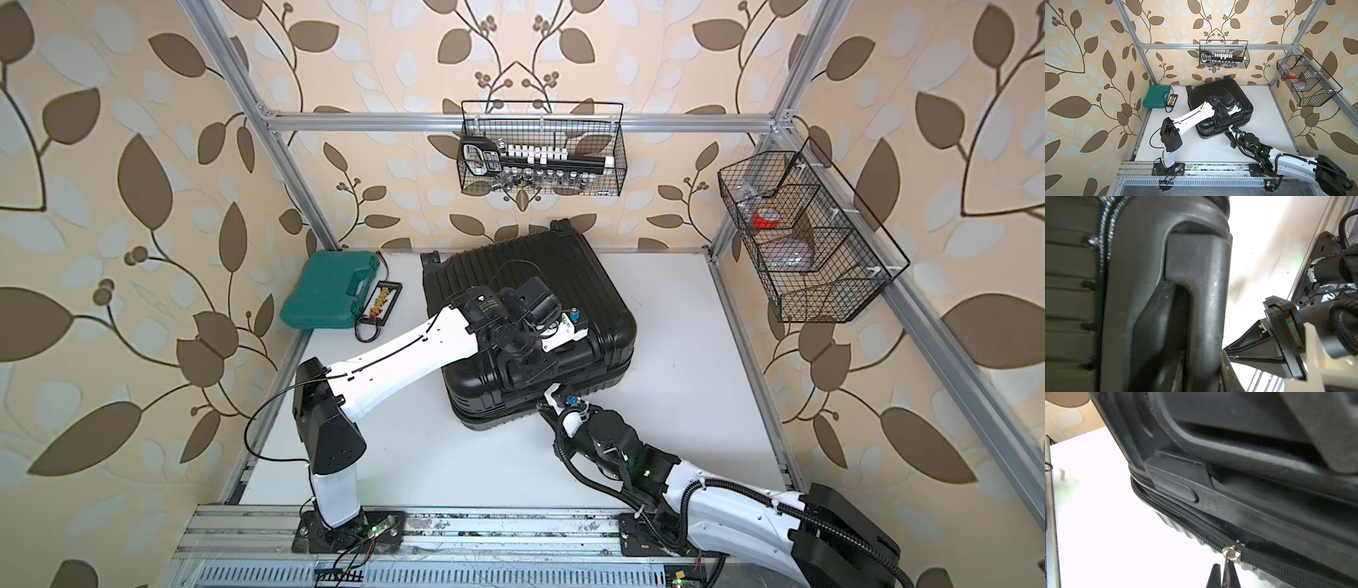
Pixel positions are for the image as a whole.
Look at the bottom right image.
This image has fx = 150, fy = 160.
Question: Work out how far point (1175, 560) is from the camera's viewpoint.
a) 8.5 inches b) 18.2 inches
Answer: a)

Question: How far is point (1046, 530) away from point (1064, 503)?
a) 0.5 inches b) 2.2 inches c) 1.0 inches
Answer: b)

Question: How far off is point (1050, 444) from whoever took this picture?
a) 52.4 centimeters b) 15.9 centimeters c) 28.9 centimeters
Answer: a)

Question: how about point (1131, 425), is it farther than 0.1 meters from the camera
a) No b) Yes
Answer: a)

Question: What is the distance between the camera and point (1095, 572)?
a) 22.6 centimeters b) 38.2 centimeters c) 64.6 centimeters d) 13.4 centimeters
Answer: a)

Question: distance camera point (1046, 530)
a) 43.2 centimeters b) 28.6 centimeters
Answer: b)

